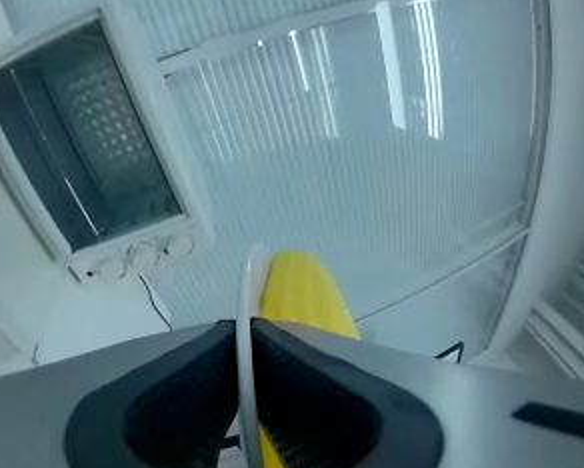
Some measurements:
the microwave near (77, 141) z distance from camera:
51.5cm.
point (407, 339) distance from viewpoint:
147.3cm.
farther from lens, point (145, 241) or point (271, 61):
Point (271, 61).
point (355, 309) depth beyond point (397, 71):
47.6cm.
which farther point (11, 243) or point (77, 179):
Point (77, 179).
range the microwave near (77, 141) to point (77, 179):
9.9cm.
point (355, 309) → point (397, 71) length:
85.5cm.
